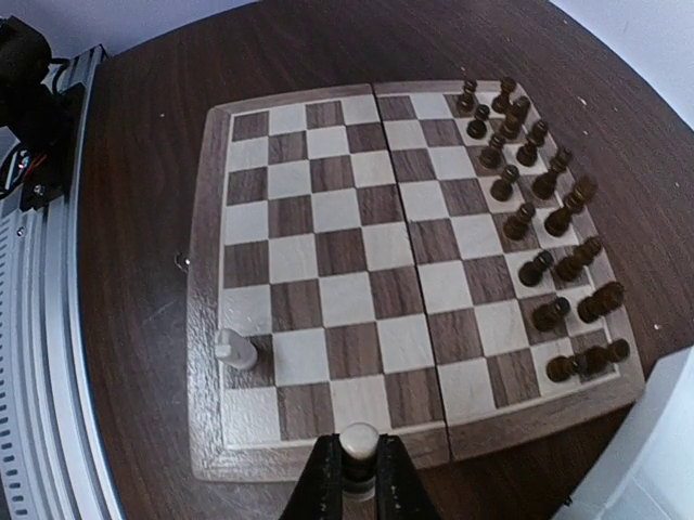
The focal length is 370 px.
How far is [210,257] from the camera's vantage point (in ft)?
0.740

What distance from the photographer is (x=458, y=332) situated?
0.200 meters

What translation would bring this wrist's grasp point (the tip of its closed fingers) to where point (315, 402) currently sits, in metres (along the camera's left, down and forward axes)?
(0.022, 0.023, 0.094)

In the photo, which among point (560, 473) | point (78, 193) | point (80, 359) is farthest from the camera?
point (78, 193)

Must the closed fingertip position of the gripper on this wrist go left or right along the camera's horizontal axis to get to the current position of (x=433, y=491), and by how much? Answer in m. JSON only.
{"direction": "right", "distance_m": 0.046}

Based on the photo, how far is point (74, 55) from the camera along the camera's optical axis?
410mm

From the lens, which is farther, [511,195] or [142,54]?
[142,54]

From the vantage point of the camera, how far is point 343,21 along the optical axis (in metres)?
0.390

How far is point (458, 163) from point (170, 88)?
12.40 inches

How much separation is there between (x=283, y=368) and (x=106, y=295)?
0.533 ft

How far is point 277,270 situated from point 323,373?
0.068 metres

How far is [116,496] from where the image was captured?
176 millimetres

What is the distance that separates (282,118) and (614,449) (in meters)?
0.340

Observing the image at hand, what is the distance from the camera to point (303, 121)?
0.274 meters

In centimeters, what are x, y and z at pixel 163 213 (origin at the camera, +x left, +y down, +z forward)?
(15.3, -3.5, 27.0)

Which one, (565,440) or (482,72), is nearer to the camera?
(565,440)

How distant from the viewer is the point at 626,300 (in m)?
0.229

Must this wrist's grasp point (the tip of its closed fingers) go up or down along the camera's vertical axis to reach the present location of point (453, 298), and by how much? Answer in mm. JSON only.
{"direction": "up", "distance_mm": 31}

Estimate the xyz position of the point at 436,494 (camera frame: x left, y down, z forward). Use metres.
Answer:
(-0.050, 0.140, 0.182)

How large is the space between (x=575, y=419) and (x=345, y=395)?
0.137 m

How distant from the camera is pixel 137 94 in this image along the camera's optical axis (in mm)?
345

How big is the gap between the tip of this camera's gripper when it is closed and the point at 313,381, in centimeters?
10.2

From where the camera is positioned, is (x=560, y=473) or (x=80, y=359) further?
(x=80, y=359)

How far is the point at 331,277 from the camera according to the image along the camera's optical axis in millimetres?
217

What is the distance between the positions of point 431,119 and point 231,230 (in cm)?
17.2

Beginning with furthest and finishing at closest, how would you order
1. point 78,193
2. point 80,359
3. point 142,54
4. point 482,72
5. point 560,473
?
point 142,54
point 482,72
point 78,193
point 80,359
point 560,473

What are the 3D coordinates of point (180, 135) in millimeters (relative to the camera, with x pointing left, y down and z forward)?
(162, -115, 309)
